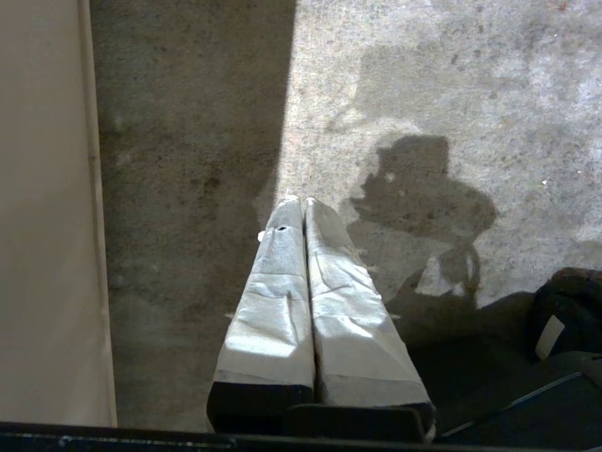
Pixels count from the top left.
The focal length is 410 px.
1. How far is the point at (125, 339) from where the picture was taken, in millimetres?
511 millimetres
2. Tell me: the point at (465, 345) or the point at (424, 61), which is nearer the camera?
The point at (424, 61)
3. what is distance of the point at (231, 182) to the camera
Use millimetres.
434 millimetres
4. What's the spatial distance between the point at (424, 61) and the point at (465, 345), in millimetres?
321 millimetres
